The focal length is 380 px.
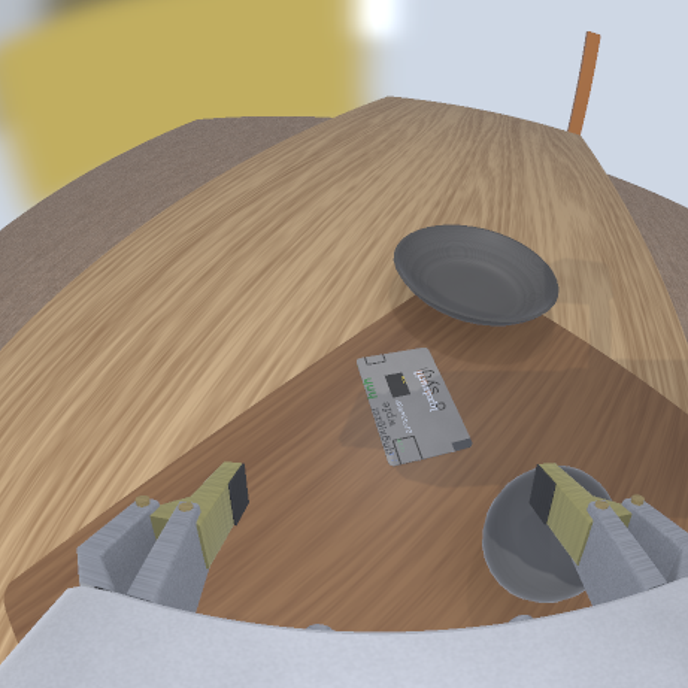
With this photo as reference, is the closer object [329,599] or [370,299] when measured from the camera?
[329,599]

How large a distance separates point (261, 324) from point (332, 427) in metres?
0.11

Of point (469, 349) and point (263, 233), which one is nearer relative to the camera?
point (469, 349)

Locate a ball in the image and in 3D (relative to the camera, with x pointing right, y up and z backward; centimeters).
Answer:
(532, 543), at (7.3, -7.8, -12.3)

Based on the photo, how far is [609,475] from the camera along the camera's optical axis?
195 mm

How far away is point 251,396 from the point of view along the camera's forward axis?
0.25 metres

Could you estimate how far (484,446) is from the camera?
217mm

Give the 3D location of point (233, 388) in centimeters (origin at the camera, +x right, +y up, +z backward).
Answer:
(-7.6, -3.0, -25.4)

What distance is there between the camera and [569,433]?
0.22m

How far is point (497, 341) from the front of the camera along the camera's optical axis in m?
0.28

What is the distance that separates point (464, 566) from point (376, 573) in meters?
0.05

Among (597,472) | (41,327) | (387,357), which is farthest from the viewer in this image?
(41,327)

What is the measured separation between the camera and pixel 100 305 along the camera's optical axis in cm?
32.8

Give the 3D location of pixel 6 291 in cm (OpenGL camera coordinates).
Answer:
(-228.3, 38.8, -187.0)

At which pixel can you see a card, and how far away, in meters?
(412, 406), 0.239 meters

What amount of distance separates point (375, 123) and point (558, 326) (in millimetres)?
714

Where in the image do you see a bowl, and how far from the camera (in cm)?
(476, 275), 33.6 cm

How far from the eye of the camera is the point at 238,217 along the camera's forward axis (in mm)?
438

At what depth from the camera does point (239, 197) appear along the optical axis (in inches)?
18.97

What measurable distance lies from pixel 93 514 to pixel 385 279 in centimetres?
29.4
